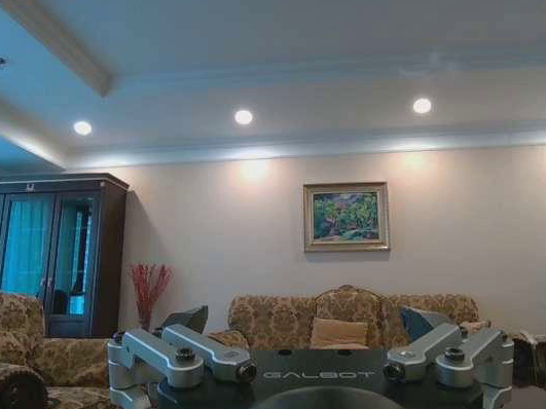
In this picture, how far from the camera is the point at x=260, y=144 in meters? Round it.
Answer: 4.2 m
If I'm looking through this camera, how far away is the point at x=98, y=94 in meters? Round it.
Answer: 3.3 m
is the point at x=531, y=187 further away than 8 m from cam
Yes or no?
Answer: no
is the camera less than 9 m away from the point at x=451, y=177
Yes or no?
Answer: yes
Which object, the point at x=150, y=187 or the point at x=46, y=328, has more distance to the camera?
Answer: the point at x=150, y=187
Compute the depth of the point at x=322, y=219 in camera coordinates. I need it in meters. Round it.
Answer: 3.9 m
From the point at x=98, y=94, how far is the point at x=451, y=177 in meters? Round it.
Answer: 3.2 m
